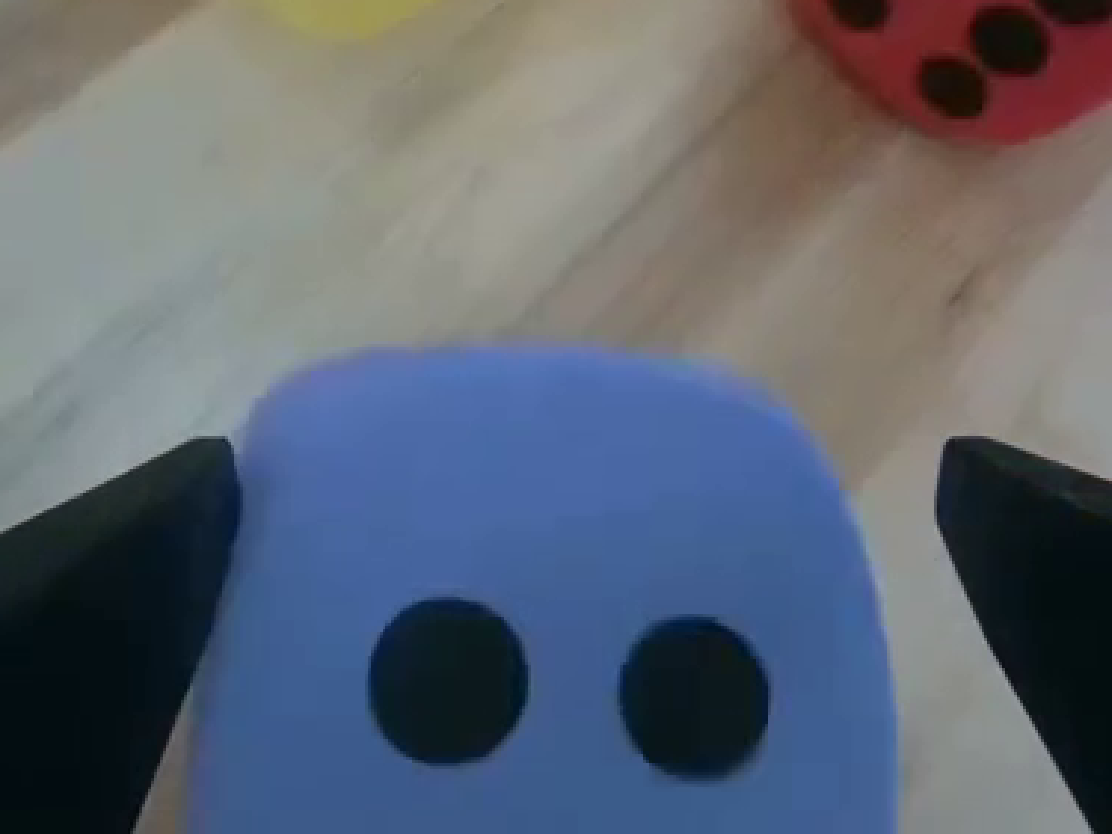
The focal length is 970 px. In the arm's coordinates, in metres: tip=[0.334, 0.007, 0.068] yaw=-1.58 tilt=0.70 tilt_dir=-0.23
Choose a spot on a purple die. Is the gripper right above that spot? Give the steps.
Purple die: at (538, 583)
Spot straight below the gripper: (579, 490)
Gap right in the picture ≈ -0.006 m
Gap up in the picture ≈ -0.011 m
Picture right, in the arm's axes = (cos(yaw), sin(yaw)) = (cos(-1.58), sin(-1.58)) = (-0.009, -1.000)
Picture up, in the arm's axes = (-sin(yaw), cos(yaw)) = (1.000, -0.009)
Move = gap right · picture right + gap up · picture up = -0.006 · (-0.009, -1.000) + (-0.011) · (1.000, -0.009) = (-0.011, 0.006) m
Target = tip + move = (0.334, 0.007) + (-0.011, 0.006) = (0.323, 0.013) m
Length of the move = √((-0.011)² + 0.006²) = 0.013 m
Lined up (within 0.02 m)? 0.013 < 0.02, so yes
